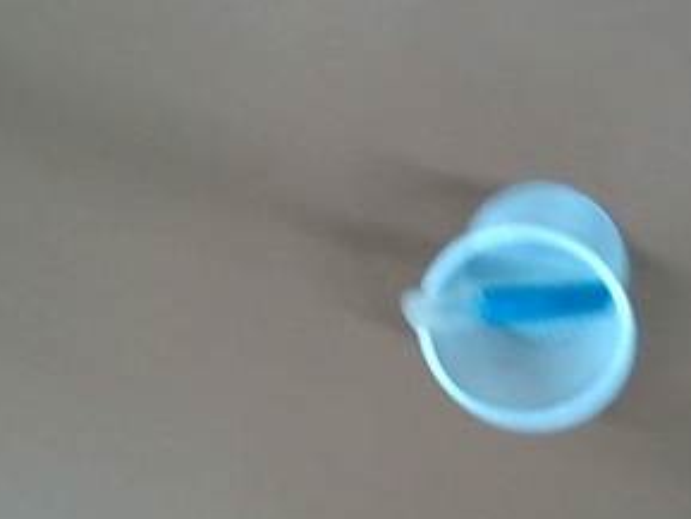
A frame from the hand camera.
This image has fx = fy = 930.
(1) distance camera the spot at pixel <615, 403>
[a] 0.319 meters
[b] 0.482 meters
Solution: [b]
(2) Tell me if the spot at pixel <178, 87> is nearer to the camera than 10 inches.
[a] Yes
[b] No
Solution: [b]
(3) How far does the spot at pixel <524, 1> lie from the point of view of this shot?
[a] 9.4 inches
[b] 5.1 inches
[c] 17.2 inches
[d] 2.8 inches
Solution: [c]
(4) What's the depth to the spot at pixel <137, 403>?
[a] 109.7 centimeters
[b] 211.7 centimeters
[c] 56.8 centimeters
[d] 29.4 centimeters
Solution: [c]
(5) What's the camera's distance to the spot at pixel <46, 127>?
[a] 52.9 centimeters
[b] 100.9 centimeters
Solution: [a]
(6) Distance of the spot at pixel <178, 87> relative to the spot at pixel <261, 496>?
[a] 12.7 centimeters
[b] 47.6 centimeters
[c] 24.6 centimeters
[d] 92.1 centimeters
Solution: [c]
